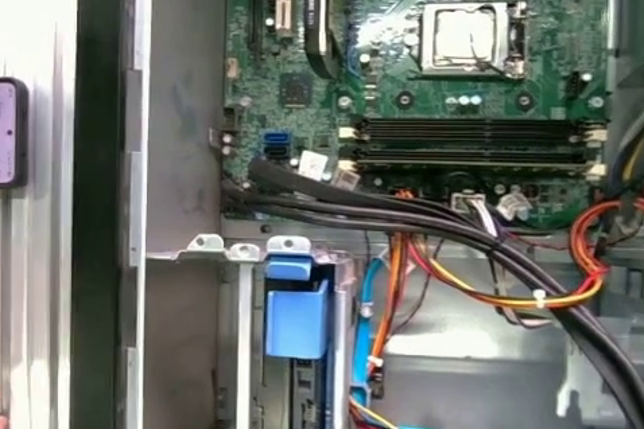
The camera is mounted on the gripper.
> Splitting the image down the middle, would the left piece hold less or more of the bare processor socket than the right piece?
less
> Should a person facing the camera turn left to look at the bare processor socket?
yes
